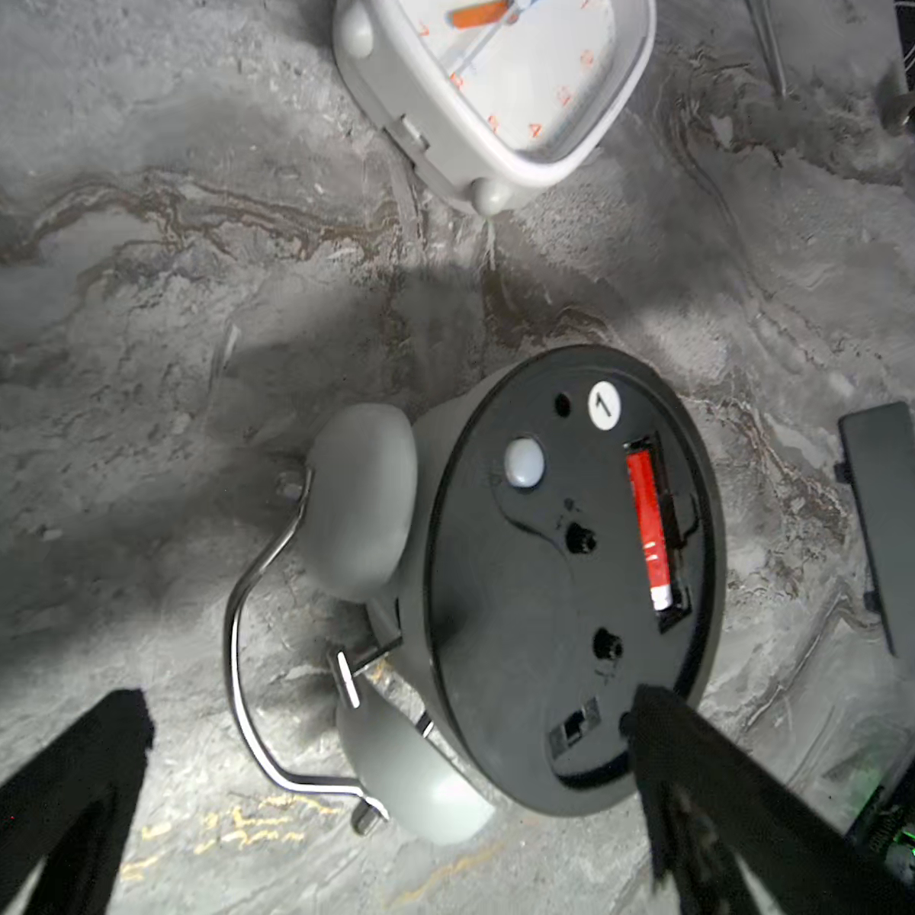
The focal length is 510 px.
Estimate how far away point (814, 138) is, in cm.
33.7
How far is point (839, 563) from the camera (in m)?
0.32
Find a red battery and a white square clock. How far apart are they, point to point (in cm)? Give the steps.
Red battery: at (641, 465), depth ≈ 15.3 cm
White square clock: at (499, 84), depth ≈ 15.6 cm
Gap in the image plane ≈ 11.6 cm
Depth gap = 15.6 - 15.3 = 0.3 cm
Straight-line distance = √(gap in the image plane² + depth gap²) = √(11.6² + 0.3²) = 11.6 cm
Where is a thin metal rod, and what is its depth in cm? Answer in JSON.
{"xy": [295, 783], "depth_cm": 14.4}
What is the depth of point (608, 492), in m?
0.14
